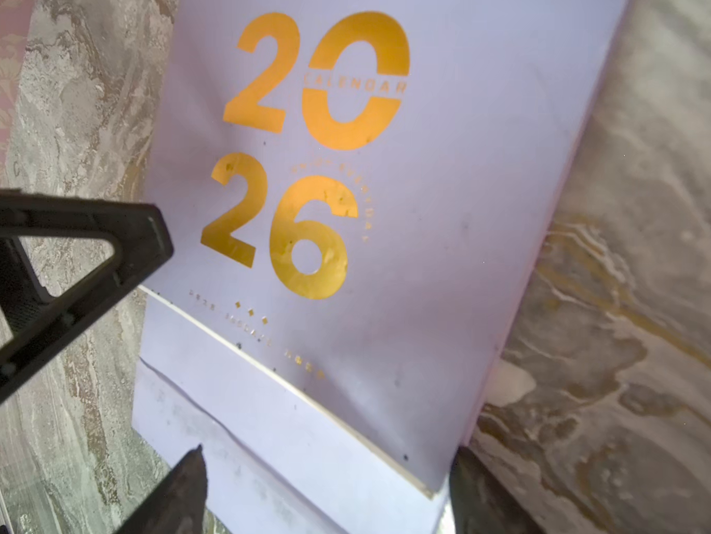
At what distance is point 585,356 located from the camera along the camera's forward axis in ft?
0.30

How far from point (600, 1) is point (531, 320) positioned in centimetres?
7.1

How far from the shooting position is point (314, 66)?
109 millimetres

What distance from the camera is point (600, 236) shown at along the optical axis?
8.9 centimetres

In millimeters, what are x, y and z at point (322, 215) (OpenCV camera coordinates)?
(-12, -16, 119)

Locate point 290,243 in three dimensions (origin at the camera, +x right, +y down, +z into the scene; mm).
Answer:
(-24, -8, 126)

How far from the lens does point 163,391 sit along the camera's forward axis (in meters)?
0.17

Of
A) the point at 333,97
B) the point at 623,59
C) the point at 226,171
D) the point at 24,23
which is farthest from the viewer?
the point at 24,23

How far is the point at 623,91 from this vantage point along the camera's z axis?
0.09 m

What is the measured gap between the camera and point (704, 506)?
0.269 feet

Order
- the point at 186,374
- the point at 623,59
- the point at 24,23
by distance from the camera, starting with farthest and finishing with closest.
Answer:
the point at 24,23
the point at 186,374
the point at 623,59

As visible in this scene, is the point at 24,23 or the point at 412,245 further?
the point at 24,23

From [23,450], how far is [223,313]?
0.29 meters

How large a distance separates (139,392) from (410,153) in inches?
7.19

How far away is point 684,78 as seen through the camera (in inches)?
3.24

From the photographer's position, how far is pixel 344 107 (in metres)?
0.10

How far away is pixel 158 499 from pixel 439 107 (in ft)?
0.37

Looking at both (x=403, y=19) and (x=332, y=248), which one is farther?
(x=332, y=248)

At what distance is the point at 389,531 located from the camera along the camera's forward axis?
115 mm

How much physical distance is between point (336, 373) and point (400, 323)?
0.03 m

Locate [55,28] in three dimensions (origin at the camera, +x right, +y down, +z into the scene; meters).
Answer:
(-0.210, -0.155, 0.224)

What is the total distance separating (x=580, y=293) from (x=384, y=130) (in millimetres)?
66

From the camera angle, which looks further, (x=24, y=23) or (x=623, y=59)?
(x=24, y=23)
